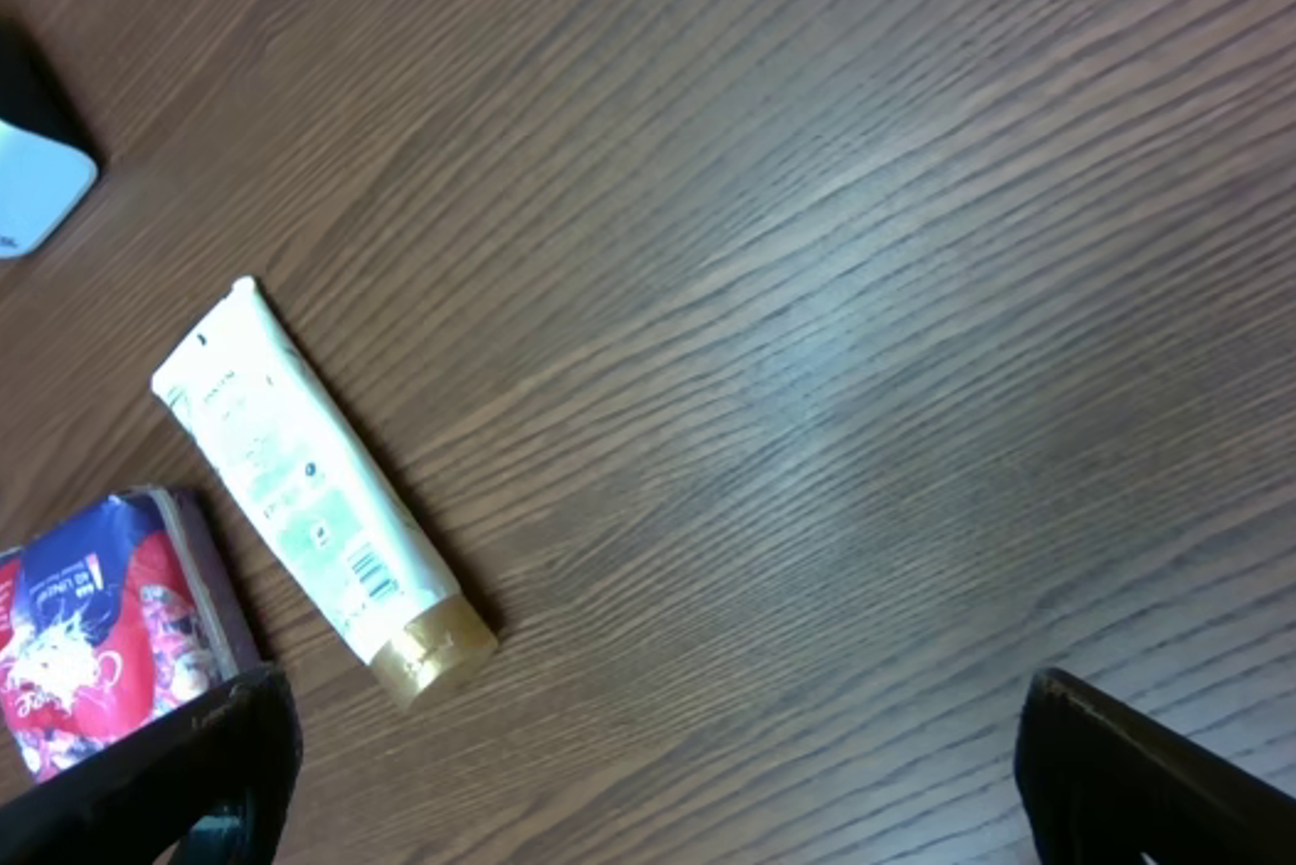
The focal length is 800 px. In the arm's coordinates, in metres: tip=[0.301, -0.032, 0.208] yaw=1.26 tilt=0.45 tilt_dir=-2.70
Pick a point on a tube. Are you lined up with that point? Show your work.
Tube: at (235, 383)
Where the gripper would land: (835, 454)
Offset right in the picture: about -0.271 m
Offset up in the picture: about 0.020 m
Picture right, in the arm's axes = (cos(yaw), sin(yaw)) = (cos(1.26), sin(1.26)) = (0.306, 0.952)
Picture up, in the arm's axes = (-sin(yaw), cos(yaw)) = (-0.952, 0.306)
Move = offset right * picture right + offset up * picture up = -0.271 * (0.306, 0.952) + 0.020 * (-0.952, 0.306) = (-0.102, -0.252) m
Goal = tip + move = (0.301, -0.032) + (-0.102, -0.252) = (0.199, -0.284) m
Distance to move = sqrt((-0.102)^2 + (-0.252)^2) = 0.272 m
Lined up (within 0.02 m)? 0.272 >= 0.02, so no
